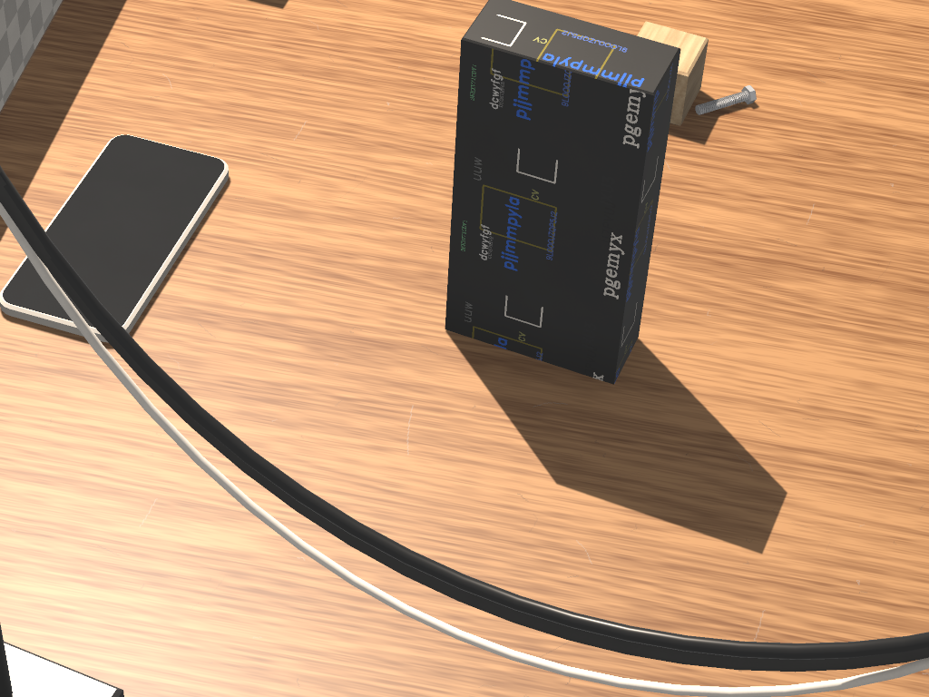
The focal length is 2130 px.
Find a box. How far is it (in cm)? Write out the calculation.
Position in the image: (556, 185)
Edge pixels: (454, 176), (656, 206)
Span in pixels = √((656 - 454)² + (206 - 176)²) = 204 px
True span ≈ 9.7 cm
Distance = focal length · true span / span in pixels = 2130 · 9.7 / 204 = 101.3 cm
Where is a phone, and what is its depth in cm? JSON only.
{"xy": [122, 230], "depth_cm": 112.2}
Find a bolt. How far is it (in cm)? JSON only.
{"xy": [728, 101], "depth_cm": 122.4}
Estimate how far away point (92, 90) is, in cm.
121.5
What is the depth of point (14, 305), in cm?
107.9
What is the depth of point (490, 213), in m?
1.025
